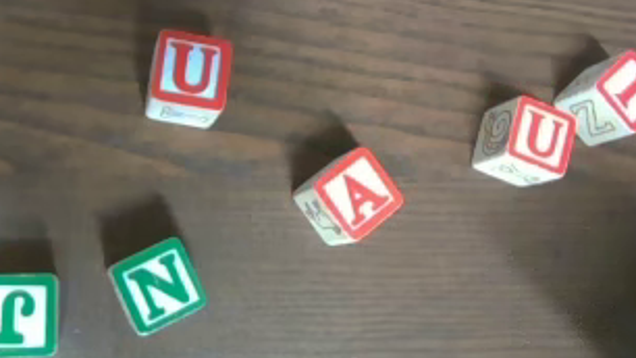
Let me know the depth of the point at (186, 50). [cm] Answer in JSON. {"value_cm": 27.1}
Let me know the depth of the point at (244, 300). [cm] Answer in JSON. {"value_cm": 29.4}
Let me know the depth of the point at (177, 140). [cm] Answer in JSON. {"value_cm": 29.6}
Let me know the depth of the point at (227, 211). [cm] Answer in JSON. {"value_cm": 29.8}
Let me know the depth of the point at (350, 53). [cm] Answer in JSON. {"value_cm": 33.0}
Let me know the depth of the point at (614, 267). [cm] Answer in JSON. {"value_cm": 35.8}
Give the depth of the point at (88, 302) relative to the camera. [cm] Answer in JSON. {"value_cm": 27.2}
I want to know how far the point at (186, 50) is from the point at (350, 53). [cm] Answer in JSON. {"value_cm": 9.1}
